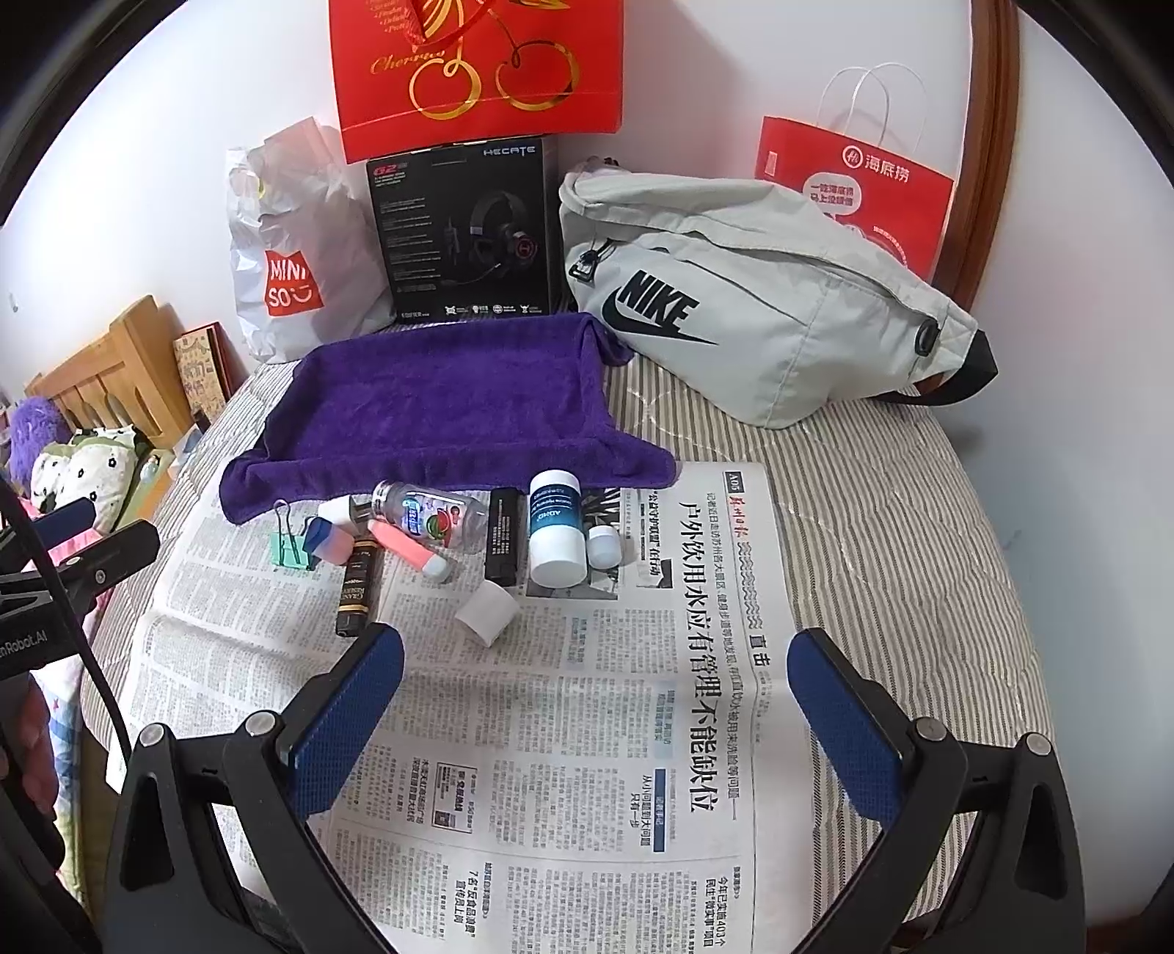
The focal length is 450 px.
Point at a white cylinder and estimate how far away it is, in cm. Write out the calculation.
Position in the image: (486, 613)
Edges: (471, 596), (506, 627)
Span in pixels = √((506 − 471)² + (627 − 596)²) = 47 px
Actual span ≈ 2.7 cm
Distance from the camera = focal length × actual span / span in pixels = 450 × 2.7 / 47 = 25.9 cm
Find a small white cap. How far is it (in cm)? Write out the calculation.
Position in the image: (604, 545)
Edges: (604, 525), (604, 571)
Span in pixels = 571 − 525 = 46 px
Actual span ≈ 3.1 cm
Distance from the camera = focal length × actual span / span in pixels = 450 × 3.1 / 46 = 30.3 cm
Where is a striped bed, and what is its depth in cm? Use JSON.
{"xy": [903, 529], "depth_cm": 32.2}
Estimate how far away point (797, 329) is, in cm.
31.0
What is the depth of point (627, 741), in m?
0.224
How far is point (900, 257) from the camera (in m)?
0.387
